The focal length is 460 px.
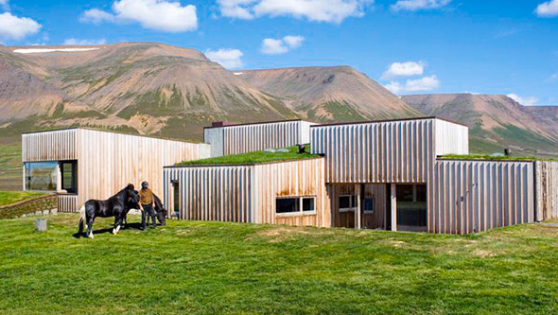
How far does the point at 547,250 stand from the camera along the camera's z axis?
1174 centimetres

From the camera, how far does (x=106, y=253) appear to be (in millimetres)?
14023

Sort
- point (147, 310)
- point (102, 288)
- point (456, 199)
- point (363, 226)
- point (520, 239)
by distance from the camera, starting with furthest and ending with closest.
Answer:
point (363, 226) → point (456, 199) → point (520, 239) → point (102, 288) → point (147, 310)

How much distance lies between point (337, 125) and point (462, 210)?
27.1 ft

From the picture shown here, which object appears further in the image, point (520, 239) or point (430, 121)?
point (430, 121)

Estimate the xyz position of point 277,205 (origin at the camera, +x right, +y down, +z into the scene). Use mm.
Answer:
(-66, 2461, 23761)

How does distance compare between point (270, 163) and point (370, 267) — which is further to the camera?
point (270, 163)

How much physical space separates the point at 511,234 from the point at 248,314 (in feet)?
34.1

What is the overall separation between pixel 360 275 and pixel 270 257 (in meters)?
3.11

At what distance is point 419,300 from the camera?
332 inches

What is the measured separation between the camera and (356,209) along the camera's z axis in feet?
91.4

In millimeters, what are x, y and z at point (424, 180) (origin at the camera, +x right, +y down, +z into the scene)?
(7101, 1111, 22609)

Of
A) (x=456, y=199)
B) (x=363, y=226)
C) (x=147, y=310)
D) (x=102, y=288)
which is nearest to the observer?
(x=147, y=310)

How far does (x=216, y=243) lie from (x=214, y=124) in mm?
22044

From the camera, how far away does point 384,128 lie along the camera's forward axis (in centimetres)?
2412

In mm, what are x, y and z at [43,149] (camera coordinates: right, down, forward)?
(-14888, -479, 29621)

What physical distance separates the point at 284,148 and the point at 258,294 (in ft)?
76.3

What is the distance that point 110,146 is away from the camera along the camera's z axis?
2894cm

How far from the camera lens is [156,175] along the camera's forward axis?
3165 cm

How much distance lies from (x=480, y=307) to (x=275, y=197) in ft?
51.7

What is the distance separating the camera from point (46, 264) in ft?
41.9

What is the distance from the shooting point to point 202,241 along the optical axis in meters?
15.6

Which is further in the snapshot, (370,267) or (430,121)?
(430,121)
